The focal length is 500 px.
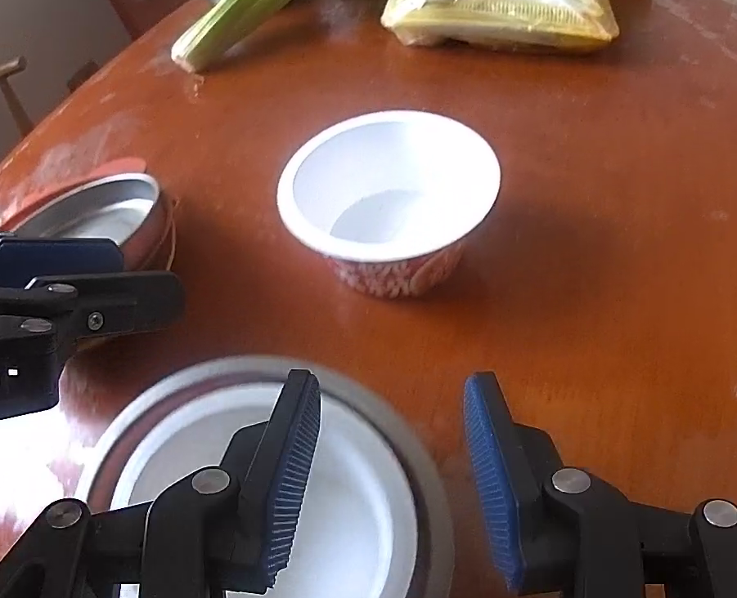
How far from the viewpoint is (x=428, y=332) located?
249mm

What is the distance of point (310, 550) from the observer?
185 millimetres

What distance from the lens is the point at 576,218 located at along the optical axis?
0.280 metres

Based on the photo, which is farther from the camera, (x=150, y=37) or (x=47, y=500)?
(x=150, y=37)

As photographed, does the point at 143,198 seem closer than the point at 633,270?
No

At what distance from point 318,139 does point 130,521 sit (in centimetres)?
22.9

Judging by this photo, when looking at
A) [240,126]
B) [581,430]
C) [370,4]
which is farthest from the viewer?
[370,4]

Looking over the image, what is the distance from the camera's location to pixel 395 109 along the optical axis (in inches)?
14.43

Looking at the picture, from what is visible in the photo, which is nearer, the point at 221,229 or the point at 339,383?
the point at 339,383

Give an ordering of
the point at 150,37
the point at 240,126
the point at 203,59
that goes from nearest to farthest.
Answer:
the point at 240,126, the point at 203,59, the point at 150,37

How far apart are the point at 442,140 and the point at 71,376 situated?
0.252 metres

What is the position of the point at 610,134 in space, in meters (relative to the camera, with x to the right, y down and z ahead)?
(0.176, -0.118, 0.324)

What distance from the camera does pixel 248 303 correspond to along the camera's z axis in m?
0.274

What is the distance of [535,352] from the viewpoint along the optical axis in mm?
235

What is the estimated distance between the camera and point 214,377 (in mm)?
197

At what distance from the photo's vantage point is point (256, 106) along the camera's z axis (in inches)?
15.55

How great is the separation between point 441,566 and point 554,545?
0.085 m

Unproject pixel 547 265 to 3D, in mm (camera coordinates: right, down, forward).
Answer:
(97, -18, 264)

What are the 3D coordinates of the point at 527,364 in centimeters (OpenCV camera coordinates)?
(7.5, 3.2, 23.2)

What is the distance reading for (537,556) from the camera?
2.76 inches

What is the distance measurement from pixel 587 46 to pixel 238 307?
1.161ft

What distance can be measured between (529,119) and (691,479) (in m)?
0.268

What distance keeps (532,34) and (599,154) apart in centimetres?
14.1
